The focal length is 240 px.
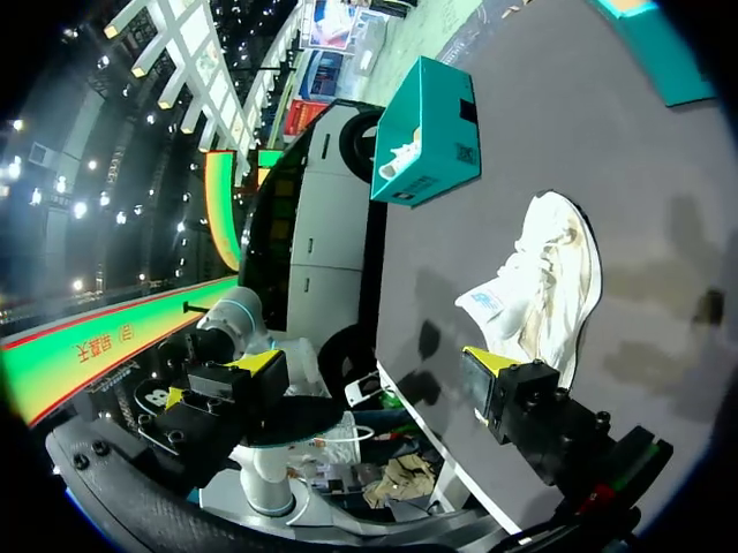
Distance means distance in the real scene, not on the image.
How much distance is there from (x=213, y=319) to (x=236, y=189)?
6562 mm

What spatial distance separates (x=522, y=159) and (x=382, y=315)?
0.818 m

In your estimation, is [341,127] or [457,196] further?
[341,127]

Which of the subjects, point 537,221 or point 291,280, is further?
point 291,280

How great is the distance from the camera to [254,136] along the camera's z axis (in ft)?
18.818

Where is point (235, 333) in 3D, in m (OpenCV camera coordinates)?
(-0.241, 0.119, 0.367)

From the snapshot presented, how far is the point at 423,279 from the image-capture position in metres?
0.670

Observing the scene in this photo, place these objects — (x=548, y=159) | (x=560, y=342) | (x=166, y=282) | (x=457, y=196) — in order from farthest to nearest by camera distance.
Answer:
1. (x=166, y=282)
2. (x=457, y=196)
3. (x=548, y=159)
4. (x=560, y=342)

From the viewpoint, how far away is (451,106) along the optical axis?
0.420 m

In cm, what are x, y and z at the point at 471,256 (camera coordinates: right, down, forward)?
(19.5, -1.8, 46.7)

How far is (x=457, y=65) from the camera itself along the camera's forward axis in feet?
1.603

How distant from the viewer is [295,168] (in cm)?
249.9

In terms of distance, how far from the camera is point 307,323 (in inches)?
98.47

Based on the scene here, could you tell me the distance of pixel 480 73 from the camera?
40.1 centimetres

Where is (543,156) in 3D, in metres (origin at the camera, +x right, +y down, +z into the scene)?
(0.258, -0.166, 0.279)

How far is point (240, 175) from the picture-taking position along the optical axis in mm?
5706

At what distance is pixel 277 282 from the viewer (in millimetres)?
2513

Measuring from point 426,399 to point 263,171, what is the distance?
22.511 feet

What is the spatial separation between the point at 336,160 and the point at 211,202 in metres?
4.816

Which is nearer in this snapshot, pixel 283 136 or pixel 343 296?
pixel 343 296

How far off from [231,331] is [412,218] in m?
0.619

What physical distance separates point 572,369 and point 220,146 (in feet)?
26.027

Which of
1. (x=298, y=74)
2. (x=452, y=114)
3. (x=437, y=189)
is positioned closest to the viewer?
(x=452, y=114)
